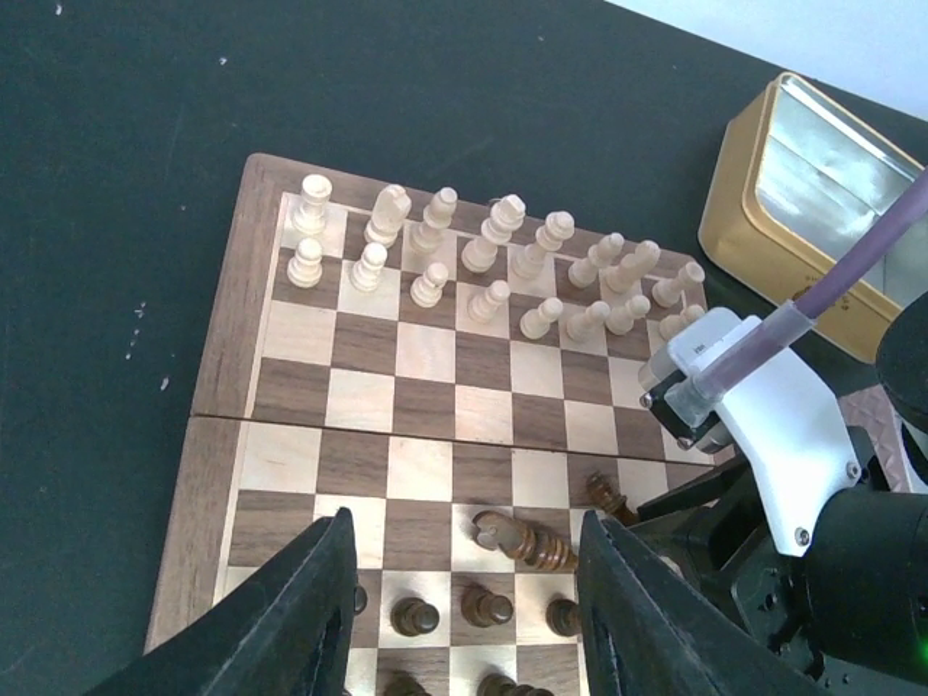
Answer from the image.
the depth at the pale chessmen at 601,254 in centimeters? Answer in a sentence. The pale chessmen at 601,254 lies at roughly 31.2 centimetres from the camera.
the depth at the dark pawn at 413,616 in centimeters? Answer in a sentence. The dark pawn at 413,616 lies at roughly 22.0 centimetres from the camera.
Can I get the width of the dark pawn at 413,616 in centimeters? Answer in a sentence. The dark pawn at 413,616 measures 1.4 centimetres across.
